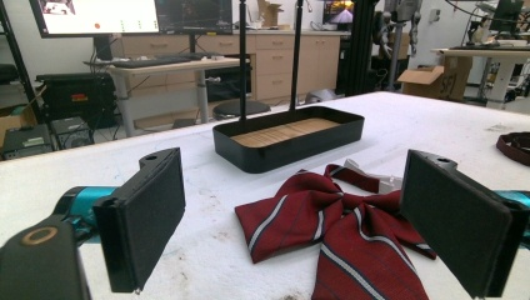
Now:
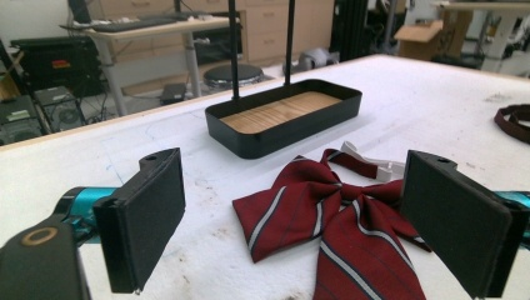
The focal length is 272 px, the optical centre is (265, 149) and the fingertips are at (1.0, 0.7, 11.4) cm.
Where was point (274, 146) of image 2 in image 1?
[278, 163]
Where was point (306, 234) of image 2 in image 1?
[307, 237]
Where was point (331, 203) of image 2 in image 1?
[333, 210]
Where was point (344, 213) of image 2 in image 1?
[346, 220]
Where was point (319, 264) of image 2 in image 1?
[319, 266]
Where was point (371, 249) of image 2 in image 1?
[373, 252]
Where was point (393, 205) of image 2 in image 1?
[395, 215]
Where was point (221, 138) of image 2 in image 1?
[227, 154]
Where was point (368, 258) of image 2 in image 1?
[369, 260]
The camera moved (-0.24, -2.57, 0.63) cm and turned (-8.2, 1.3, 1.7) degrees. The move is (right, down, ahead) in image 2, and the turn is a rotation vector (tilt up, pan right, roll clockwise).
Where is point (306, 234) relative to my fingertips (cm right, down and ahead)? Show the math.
In image 1: (307, 237)
Lens distortion: small
With the camera's turn undone = (307, 237) rotated by (8.2, -1.3, -1.7) degrees = (301, 194)
Disparity in y = 194 - 234 = -40 px
Pixels from centre = 194 - 149 = 45 px
Depth = (focal length * move down - pixels from centre * move ahead) / disparity = (272 * (-2.57) - 45 * 0.63) / (-40) = (-699.04 - 28.35) / (-40) = -727.39 / (-40) = 18.2 cm
Right of the camera = (x - centre x) * depth / focal length = (306 - 265) * 18.2 / 272 = 2.7 cm
Down from the camera = (y - centre y) * depth / focal length = (234 - 149) * 18.2 / 272 = 5.7 cm
From the fingertips = (right, down, depth) - fingertips = (2.7, 5.7, 18.2) - (1.0, 0.7, 11.4) = (1.7, 5.0, 6.8) cm
Between the fingers? no
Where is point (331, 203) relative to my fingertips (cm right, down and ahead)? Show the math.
In image 1: (333, 210)
Lens distortion: small
With the camera's turn undone = (333, 210) rotated by (8.2, -1.3, -1.7) degrees = (326, 168)
Disparity in y = 168 - 203 = -35 px
Pixels from centre = 168 - 149 = 19 px
Depth = (focal length * move down - pixels from centre * move ahead) / disparity = (272 * (-2.57) - 19 * 0.63) / (-35) = (-699.04 - 11.97) / (-35) = -711.01 / (-35) = 20.3 cm
Right of the camera = (x - centre x) * depth / focal length = (331 - 265) * 20.3 / 272 = 4.9 cm
Down from the camera = (y - centre y) * depth / focal length = (203 - 149) * 20.3 / 272 = 4.0 cm
From the fingertips = (right, down, depth) - fingertips = (4.9, 4.0, 20.3) - (1.0, 0.7, 11.4) = (3.9, 3.3, 8.9) cm
Between the fingers? no
